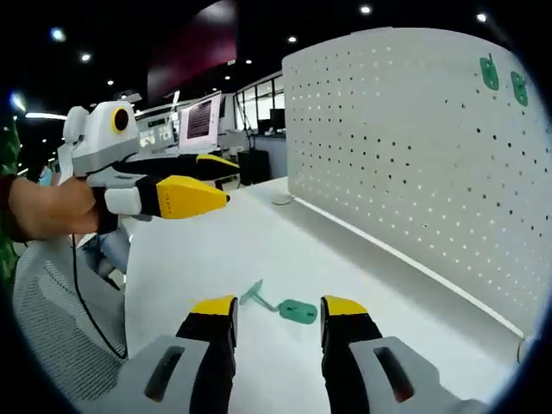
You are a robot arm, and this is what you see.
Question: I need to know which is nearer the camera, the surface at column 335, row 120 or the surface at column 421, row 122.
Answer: the surface at column 421, row 122

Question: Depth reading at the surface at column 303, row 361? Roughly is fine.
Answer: 0.14 m

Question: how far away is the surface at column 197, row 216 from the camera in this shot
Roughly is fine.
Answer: 0.43 m

